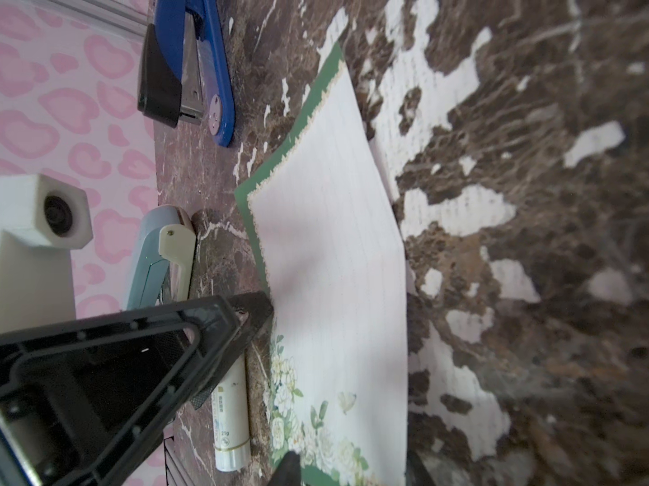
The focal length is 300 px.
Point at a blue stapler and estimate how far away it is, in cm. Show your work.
Pixel: (185, 91)
Edge pixels: (139, 73), (228, 73)
Span in the image = 228 - 139 = 89 px
True span: about 6.1 cm
Depth = focal length * true span / span in the image = 300 * 6.1 / 89 = 20.6 cm
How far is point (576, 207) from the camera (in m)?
0.072
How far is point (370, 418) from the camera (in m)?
0.121
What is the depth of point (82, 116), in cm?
52.9
